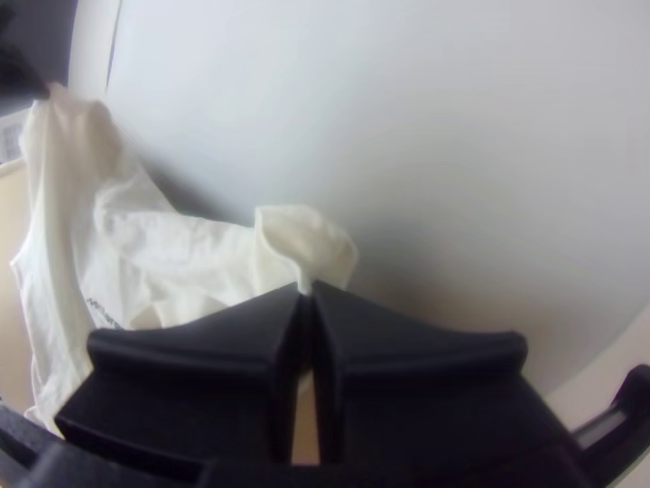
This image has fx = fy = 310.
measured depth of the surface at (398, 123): 527mm.
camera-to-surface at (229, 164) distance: 753mm.
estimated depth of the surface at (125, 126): 906mm.
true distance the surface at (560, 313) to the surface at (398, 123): 561mm.
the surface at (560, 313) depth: 547mm.
